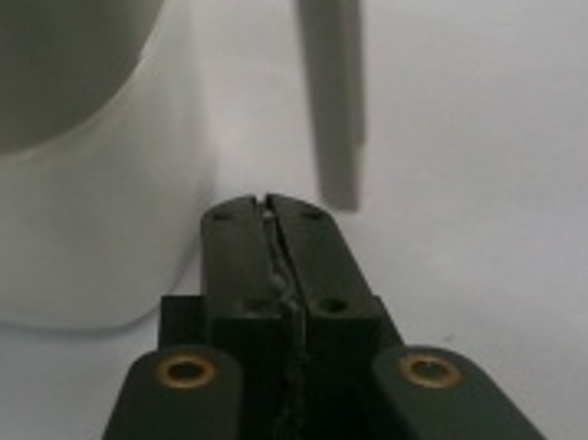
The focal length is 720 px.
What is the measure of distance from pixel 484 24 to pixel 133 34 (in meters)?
0.14

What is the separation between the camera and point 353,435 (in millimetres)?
83

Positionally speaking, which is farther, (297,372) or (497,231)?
(497,231)

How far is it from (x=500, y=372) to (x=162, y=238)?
7.7 centimetres

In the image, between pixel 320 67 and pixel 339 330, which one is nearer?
pixel 339 330

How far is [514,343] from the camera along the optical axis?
0.530 ft

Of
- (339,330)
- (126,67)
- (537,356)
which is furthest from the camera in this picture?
(537,356)

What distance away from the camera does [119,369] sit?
16.0 centimetres

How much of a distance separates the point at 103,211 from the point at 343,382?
0.221 feet

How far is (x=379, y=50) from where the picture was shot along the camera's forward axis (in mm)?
213

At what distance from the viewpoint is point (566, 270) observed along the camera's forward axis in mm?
171

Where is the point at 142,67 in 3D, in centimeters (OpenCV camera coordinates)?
(-2.6, -2.6, 12.0)

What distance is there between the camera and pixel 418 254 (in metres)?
0.17

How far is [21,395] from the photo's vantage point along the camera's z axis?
15.6cm

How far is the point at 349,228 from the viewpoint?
179 millimetres

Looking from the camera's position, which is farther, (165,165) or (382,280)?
(382,280)

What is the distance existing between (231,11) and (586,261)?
0.13 metres

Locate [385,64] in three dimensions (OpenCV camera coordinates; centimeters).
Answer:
(2.6, -4.5, 21.0)

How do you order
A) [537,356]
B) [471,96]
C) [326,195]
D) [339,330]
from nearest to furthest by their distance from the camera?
[339,330] < [326,195] < [537,356] < [471,96]

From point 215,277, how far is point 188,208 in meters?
0.08

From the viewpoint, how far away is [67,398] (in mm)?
156

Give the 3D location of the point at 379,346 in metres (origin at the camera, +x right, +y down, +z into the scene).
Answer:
(0.010, 0.015, 0.085)
